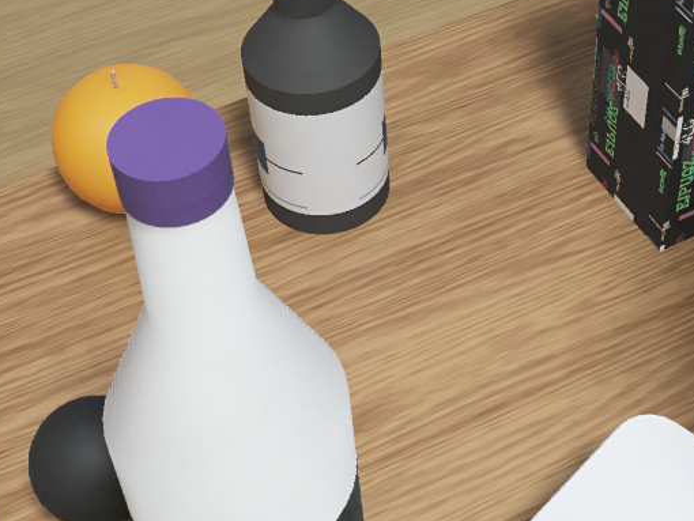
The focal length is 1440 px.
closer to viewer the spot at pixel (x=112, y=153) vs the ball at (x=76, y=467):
The spot at pixel (x=112, y=153)
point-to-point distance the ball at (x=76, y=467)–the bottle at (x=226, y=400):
0.211 m
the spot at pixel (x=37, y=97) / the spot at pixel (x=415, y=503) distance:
1.509 m
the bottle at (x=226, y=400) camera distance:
0.407 m
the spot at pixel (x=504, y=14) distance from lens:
0.844 m
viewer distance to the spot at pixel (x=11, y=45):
2.107 m
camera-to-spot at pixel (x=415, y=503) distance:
0.633 m
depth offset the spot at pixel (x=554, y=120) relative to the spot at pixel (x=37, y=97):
-1.246 m
